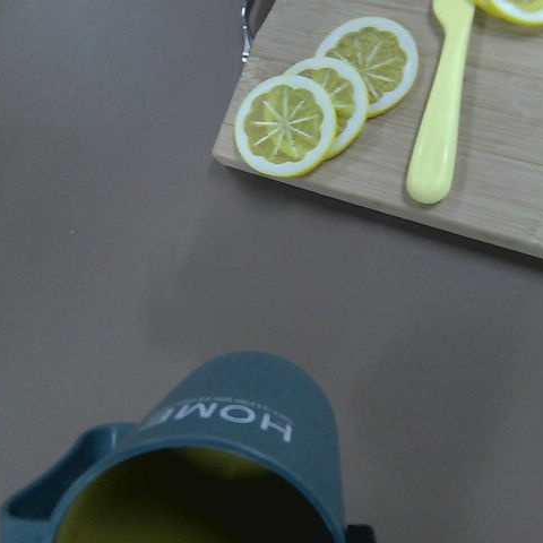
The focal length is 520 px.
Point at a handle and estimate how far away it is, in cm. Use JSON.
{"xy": [429, 175], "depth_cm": 26.7}
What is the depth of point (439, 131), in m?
0.269
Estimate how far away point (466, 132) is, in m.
0.272
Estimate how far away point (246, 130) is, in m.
0.295
